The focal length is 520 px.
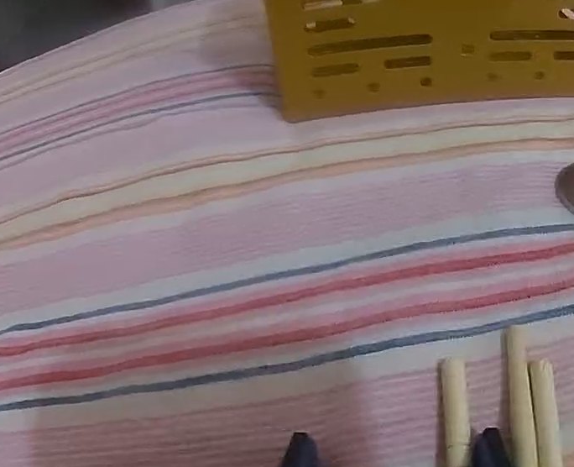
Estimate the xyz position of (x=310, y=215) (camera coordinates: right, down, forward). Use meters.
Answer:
(0.008, -0.006, 0.173)

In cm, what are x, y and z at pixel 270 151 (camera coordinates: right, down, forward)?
(-0.7, -3.2, 20.3)

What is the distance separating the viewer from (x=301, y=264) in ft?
0.522

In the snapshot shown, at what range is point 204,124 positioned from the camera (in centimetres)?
22.6

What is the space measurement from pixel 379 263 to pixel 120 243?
0.094 m

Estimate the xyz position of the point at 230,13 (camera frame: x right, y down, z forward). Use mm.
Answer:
(-41, -142, 316)

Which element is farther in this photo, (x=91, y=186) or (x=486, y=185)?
(x=91, y=186)

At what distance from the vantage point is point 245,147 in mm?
208

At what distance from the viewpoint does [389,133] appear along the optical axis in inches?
7.85

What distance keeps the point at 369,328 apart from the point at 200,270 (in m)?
0.059

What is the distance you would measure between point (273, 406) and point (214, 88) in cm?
17.0

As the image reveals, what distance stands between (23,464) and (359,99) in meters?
0.184

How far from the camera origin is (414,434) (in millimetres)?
115

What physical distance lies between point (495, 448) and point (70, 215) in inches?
7.02

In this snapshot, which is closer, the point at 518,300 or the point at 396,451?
the point at 396,451

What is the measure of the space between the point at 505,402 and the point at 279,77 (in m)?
0.153

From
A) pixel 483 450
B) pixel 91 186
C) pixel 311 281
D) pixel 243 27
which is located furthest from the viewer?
pixel 243 27

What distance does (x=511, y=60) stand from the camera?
198 millimetres

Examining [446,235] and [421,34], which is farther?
[421,34]

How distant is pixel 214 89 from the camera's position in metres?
0.248

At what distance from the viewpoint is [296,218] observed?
0.173 m

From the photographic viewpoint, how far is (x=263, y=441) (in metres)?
0.122

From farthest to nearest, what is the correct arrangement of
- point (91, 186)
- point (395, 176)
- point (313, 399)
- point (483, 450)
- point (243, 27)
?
point (243, 27)
point (91, 186)
point (395, 176)
point (313, 399)
point (483, 450)
